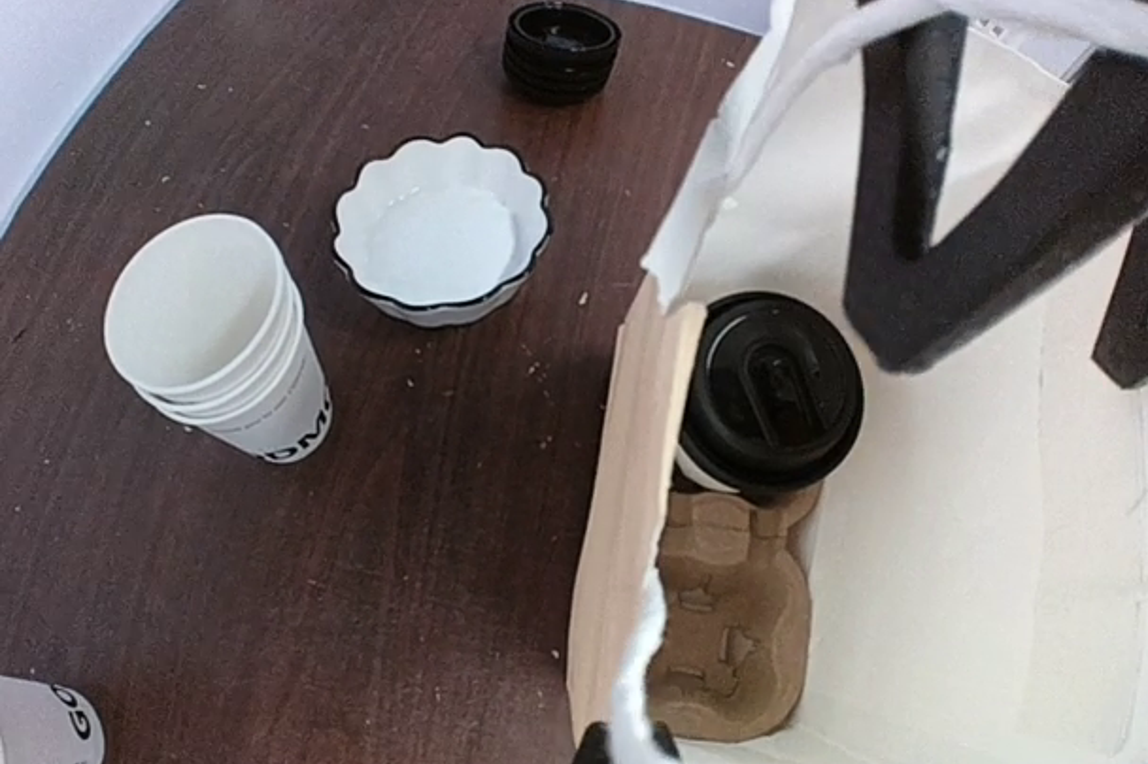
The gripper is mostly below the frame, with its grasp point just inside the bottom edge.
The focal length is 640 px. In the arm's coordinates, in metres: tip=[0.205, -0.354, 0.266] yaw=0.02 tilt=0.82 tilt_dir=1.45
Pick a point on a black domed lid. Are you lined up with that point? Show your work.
Black domed lid: at (775, 414)
Spot straight below the gripper: (559, 691)
Offset right in the image ≈ 0.076 m
Offset up in the image ≈ 0.112 m
Image right, in the arm's axes = (cos(yaw), sin(yaw)) = (cos(0.02), sin(0.02)) = (1.000, 0.020)
Image up, in the arm's axes = (-sin(yaw), cos(yaw)) = (-0.020, 1.000)
Move = offset right × image right + offset up × image up = 0.076 × (1.000, 0.020) + 0.112 × (-0.020, 1.000) = (0.074, 0.114) m
Target = tip + move = (0.205, -0.354) + (0.074, 0.114) = (0.279, -0.240) m
Length of the move = √(0.074² + 0.114²) = 0.136 m
Lined up (within 0.02 m)? 0.136 ≥ 0.02, so no
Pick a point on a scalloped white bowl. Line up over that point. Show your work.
Scalloped white bowl: at (442, 223)
Spot straight below the gripper: (559, 691)
Offset right in the image ≈ -0.092 m
Offset up in the image ≈ 0.290 m
Image right, in the arm's axes = (cos(yaw), sin(yaw)) = (cos(0.02), sin(0.02)) = (1.000, 0.020)
Image up, in the arm's axes = (-sin(yaw), cos(yaw)) = (-0.020, 1.000)
Move = offset right × image right + offset up × image up = -0.092 × (1.000, 0.020) + 0.290 × (-0.020, 1.000) = (-0.098, 0.288) m
Target = tip + move = (0.205, -0.354) + (-0.098, 0.288) = (0.107, -0.066) m
Length of the move = √((-0.098)² + 0.288²) = 0.304 m
Lined up to begin with (within 0.02 m)? 0.304 ≥ 0.02, so no
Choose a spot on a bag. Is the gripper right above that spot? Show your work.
Bag: at (996, 546)
Spot straight below the gripper: (559, 691)
Offset right in the image ≈ 0.162 m
Offset up in the image ≈ 0.053 m
Image right, in the arm's axes = (cos(yaw), sin(yaw)) = (cos(0.02), sin(0.02)) = (1.000, 0.020)
Image up, in the arm's axes = (-sin(yaw), cos(yaw)) = (-0.020, 1.000)
Move = offset right × image right + offset up × image up = 0.162 × (1.000, 0.020) + 0.053 × (-0.020, 1.000) = (0.161, 0.056) m
Target = tip + move = (0.205, -0.354) + (0.161, 0.056) = (0.366, -0.298) m
Length of the move = √(0.161² + 0.056²) = 0.170 m
Lined up (within 0.02 m)? 0.170 ≥ 0.02, so no
